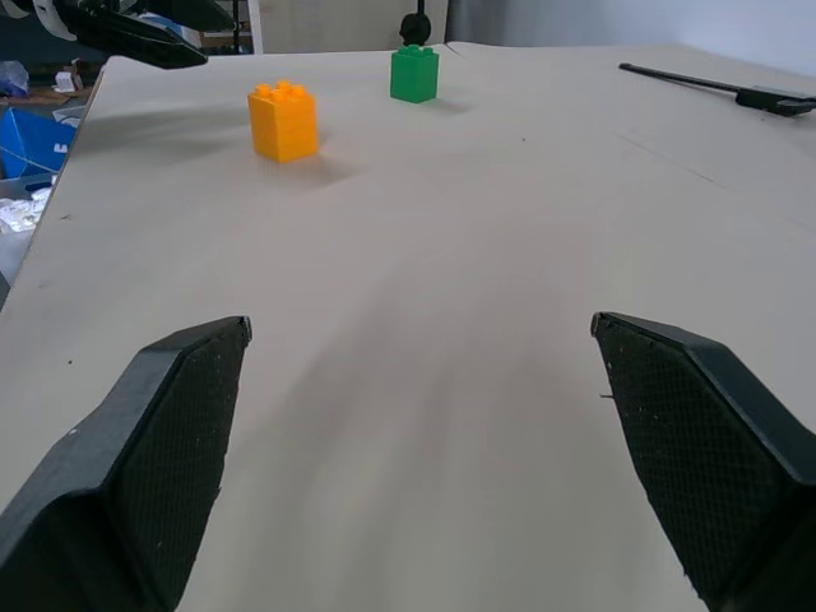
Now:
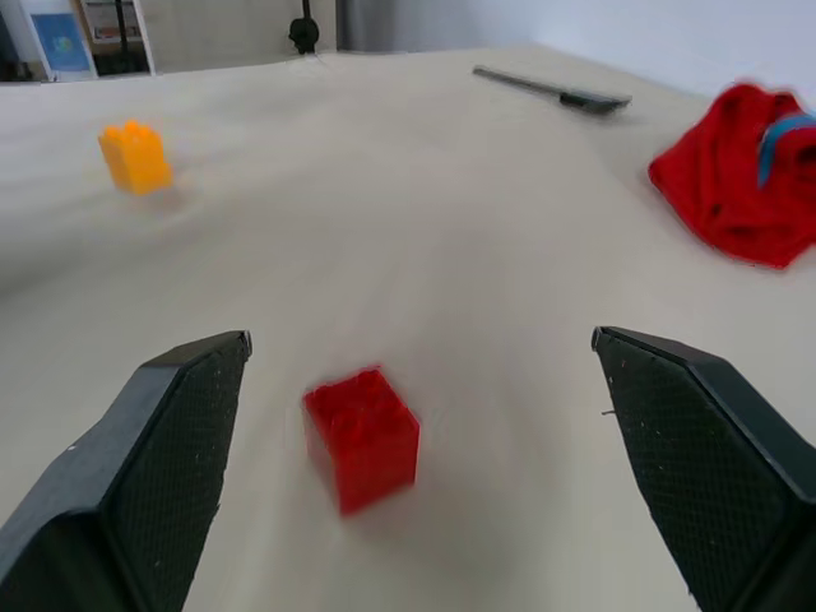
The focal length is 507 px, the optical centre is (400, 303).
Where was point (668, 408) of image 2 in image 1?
on the gripper
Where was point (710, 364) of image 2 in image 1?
on the gripper
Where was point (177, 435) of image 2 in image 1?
on the gripper
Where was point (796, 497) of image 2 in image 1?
on the gripper
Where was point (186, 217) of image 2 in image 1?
[338, 189]
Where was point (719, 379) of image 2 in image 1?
on the gripper
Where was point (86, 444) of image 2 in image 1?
on the gripper
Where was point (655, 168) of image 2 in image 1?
out of view
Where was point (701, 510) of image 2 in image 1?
on the gripper
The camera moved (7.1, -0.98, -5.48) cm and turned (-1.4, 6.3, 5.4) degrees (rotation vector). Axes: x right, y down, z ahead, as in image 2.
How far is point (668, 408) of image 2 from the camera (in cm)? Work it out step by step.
In image 1: it moves with the camera, so can't triangulate
Depth ~ 7.7 cm
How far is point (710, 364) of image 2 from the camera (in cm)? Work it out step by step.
In image 1: it moves with the camera, so can't triangulate
Depth ~ 7.5 cm
